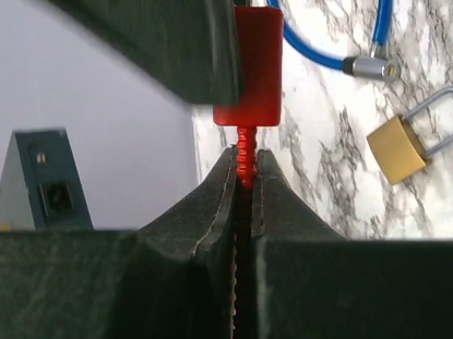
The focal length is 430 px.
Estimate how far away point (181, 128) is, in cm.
74.7
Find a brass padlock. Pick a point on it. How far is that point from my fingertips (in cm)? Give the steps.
Where the fingertips would meet: at (249, 161), depth ≈ 14.9 cm
Brass padlock: at (400, 154), depth ≈ 41.5 cm
Ahead = object depth − fingertip depth = 41.5 − 14.9 = 26.6 cm
Right of the fingertips ≈ 13.5 cm
Down from the fingertips ≈ 2.7 cm
Total distance = √(ahead² + right² + down²) = √(26.6² + 13.5² + 2.7²) = 30.0 cm
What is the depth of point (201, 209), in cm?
9.2
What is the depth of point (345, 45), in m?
0.477
